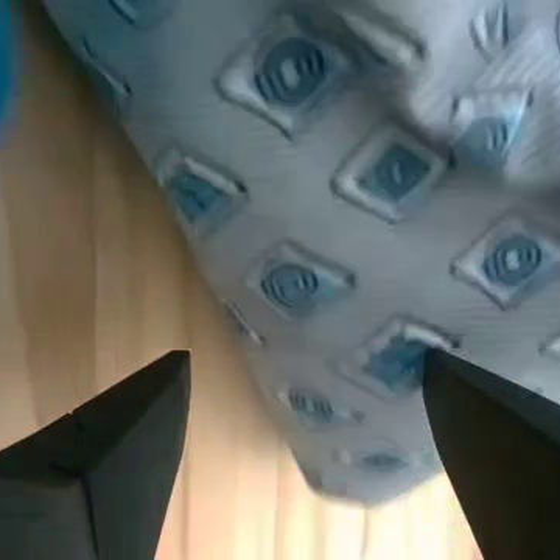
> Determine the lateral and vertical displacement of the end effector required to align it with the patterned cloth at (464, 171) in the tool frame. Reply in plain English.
Lining the jaws up with the patterned cloth at (464, 171) requires a translation of 2.6 cm to the right and 4.2 cm up.
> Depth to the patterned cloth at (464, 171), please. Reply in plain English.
The picture puts the patterned cloth at (464, 171) at a depth of 9.4 cm.
